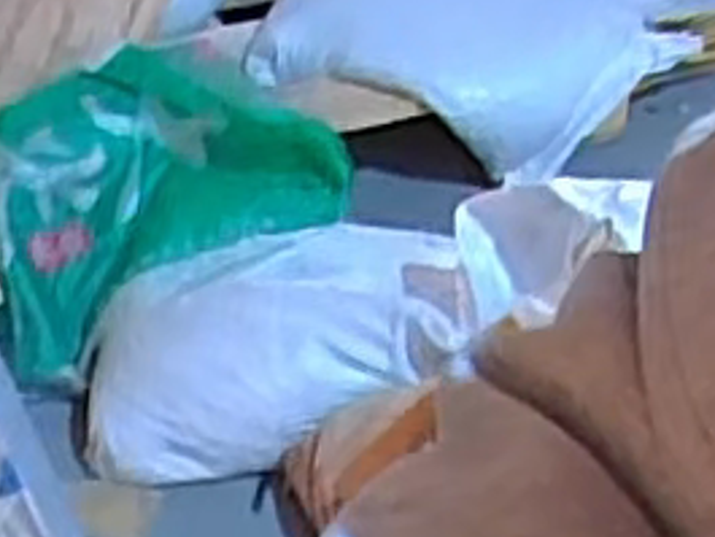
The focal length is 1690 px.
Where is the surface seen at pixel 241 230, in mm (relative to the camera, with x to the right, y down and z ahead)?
(-129, -42, 1877)

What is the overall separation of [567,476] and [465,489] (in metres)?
0.022

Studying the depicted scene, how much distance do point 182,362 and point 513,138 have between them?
607mm

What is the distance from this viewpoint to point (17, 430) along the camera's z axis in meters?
0.463

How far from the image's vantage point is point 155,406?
1.720m

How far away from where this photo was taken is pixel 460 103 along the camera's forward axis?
2126mm

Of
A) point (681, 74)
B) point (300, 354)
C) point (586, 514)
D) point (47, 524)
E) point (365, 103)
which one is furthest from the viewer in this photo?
point (681, 74)

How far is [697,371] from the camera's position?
339 millimetres

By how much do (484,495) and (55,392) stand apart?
1472 millimetres

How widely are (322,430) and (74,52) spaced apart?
0.702 metres

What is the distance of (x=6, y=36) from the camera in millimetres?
2069

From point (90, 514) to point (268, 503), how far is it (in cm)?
18.0

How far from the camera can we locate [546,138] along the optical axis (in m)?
2.170

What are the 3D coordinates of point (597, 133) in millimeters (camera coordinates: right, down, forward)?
(309, -173, 2198)

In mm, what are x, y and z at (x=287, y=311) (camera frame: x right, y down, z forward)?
(-73, 45, 1761)

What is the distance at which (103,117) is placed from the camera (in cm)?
186.9

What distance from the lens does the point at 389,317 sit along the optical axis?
1.728 m

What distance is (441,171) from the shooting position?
6.871 ft

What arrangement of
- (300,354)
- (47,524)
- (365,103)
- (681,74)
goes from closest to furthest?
(47,524) → (300,354) → (365,103) → (681,74)

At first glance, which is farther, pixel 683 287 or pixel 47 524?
pixel 47 524

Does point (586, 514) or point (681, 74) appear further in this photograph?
point (681, 74)

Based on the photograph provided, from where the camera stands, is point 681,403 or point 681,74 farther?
point 681,74

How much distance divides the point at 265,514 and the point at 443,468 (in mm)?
1365
